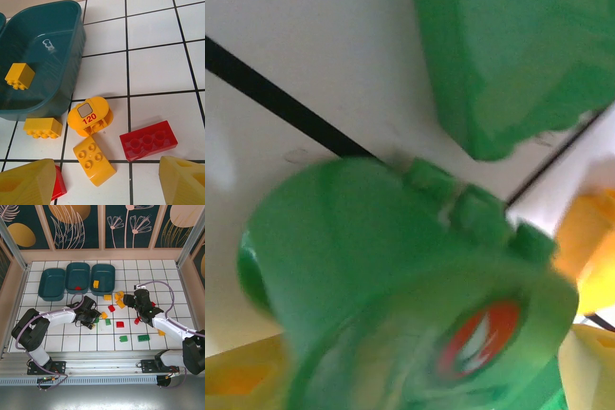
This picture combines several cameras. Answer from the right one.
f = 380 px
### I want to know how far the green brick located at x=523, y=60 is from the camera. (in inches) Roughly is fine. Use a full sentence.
The green brick located at x=523, y=60 lies at roughly 2 in from the camera.

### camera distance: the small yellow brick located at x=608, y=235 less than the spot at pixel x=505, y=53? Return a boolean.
false

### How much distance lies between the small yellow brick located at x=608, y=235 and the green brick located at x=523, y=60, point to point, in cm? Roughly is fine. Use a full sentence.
The 3D distance between the small yellow brick located at x=608, y=235 and the green brick located at x=523, y=60 comes to 6 cm.

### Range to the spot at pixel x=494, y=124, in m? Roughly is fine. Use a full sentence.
In camera coordinates, the spot at pixel x=494, y=124 has a depth of 0.06 m.

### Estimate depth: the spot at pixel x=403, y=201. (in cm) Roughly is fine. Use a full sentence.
In this image, the depth of the spot at pixel x=403, y=201 is roughly 6 cm.

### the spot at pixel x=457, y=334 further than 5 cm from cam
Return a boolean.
true

